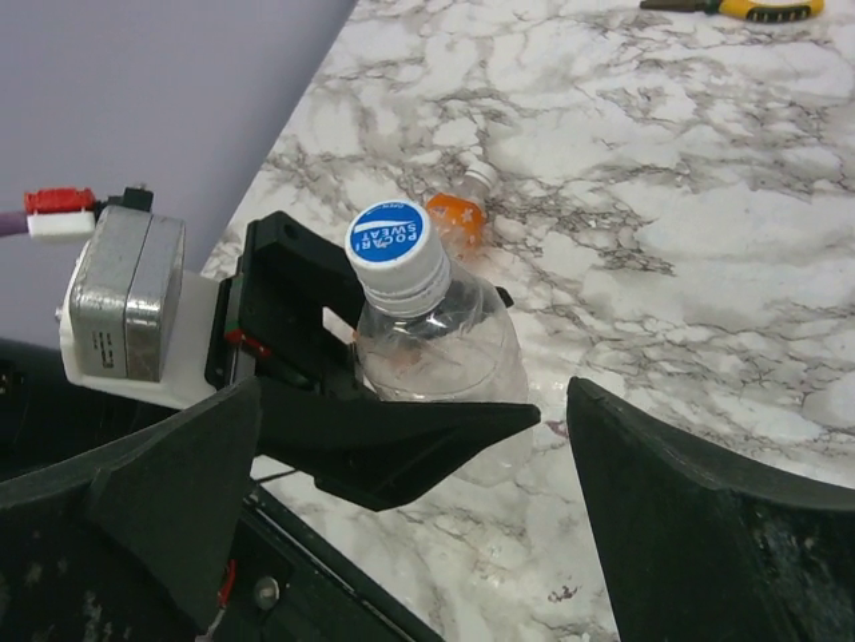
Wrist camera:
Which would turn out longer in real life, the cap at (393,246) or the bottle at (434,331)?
bottle

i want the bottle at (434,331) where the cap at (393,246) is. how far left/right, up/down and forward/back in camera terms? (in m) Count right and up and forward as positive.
[-0.013, 0.026, -0.024]

